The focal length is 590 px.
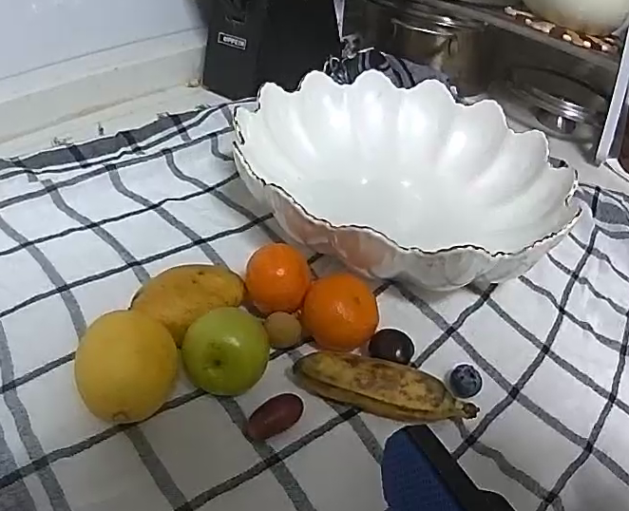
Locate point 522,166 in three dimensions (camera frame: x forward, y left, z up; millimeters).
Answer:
(509, -194, 78)

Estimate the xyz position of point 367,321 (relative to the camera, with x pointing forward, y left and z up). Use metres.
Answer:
(0.349, -0.032, -0.039)

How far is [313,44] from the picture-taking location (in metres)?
0.657

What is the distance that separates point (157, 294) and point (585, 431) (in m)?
0.285

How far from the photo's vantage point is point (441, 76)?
0.702 metres

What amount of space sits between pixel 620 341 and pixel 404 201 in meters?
0.221

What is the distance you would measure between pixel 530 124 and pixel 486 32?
0.422 ft

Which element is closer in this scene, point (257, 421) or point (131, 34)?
point (257, 421)

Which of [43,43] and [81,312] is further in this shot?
[43,43]

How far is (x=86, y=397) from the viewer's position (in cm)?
27.2

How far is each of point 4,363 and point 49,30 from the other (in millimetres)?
378

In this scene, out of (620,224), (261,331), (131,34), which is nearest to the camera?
(261,331)

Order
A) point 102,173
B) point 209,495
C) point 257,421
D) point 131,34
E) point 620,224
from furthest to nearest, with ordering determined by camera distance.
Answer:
1. point 131,34
2. point 620,224
3. point 102,173
4. point 257,421
5. point 209,495

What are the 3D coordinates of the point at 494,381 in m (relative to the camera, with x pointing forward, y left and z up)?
(0.361, -0.120, -0.078)

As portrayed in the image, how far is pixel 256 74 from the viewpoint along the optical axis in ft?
2.015

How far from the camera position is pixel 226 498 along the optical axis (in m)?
0.273

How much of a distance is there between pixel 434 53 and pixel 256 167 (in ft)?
1.204

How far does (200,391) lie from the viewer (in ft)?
1.060

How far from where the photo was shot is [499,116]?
53.5cm

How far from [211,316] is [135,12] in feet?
1.434

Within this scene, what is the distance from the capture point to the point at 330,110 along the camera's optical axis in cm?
54.6

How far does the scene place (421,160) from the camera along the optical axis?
1.828 ft

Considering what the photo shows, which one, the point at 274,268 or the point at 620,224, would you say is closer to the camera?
the point at 274,268
